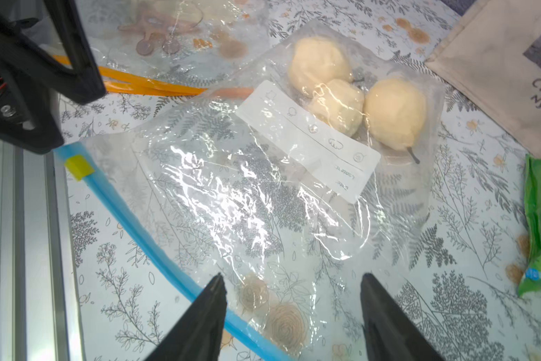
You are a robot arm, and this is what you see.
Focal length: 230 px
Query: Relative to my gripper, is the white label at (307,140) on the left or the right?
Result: right
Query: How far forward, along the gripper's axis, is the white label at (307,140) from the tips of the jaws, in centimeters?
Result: 21.9 centimeters
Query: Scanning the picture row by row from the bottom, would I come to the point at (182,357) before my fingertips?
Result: yes
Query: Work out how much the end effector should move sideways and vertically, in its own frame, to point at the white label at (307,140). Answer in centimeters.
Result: 2.0 centimeters to the right and 3.4 centimeters down
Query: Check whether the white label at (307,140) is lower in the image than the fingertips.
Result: no
